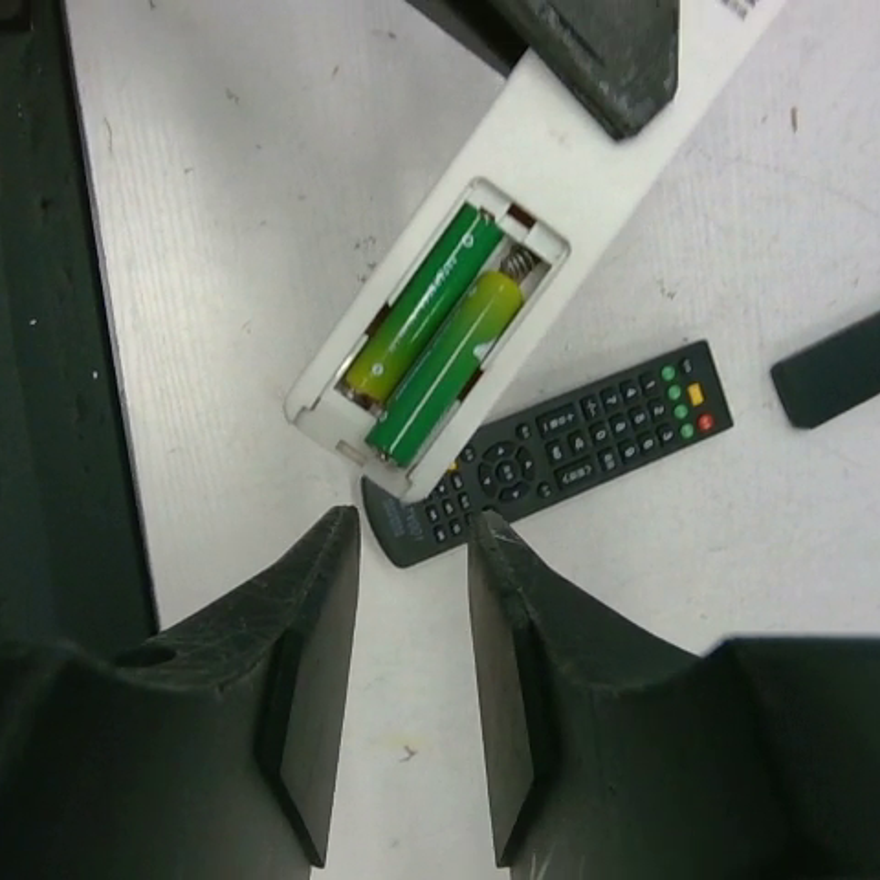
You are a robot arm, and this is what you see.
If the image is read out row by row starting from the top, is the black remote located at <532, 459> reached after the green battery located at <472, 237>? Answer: Yes.
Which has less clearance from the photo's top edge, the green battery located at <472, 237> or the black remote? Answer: The green battery.
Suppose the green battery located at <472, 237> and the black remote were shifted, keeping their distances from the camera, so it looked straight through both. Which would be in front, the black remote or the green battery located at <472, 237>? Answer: The green battery.
